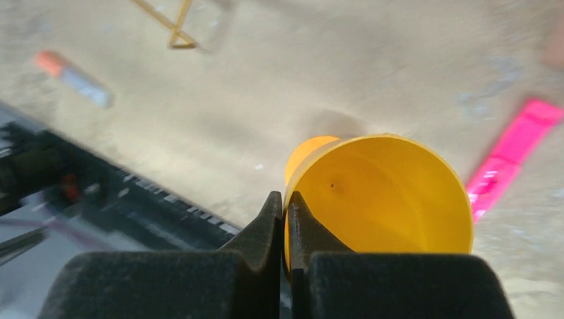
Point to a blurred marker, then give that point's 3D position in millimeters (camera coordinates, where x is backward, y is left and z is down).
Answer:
[72,79], at (-411, 279, -107)

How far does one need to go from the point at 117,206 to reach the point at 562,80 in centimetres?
55.0

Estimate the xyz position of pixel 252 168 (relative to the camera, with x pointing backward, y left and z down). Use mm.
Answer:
(-371, 35, 11)

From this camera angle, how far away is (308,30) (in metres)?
0.299

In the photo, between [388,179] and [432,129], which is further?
[432,129]

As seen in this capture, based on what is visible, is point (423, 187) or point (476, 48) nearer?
point (423, 187)

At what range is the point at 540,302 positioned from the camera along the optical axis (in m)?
0.299

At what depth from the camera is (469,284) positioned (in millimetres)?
32

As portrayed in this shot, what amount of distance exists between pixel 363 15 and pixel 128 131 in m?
0.332

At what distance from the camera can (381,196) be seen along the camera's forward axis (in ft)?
0.537

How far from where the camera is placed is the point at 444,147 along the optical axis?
0.945ft

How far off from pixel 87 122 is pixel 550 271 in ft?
1.928

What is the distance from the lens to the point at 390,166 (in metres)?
0.154

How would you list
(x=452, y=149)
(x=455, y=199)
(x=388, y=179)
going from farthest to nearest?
(x=452, y=149) > (x=388, y=179) > (x=455, y=199)

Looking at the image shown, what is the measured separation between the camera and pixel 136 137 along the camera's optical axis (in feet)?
1.379

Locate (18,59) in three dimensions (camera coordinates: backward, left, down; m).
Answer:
(-0.454, 0.385, -0.146)

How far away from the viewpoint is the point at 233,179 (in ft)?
1.264

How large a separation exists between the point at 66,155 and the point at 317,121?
1.305ft
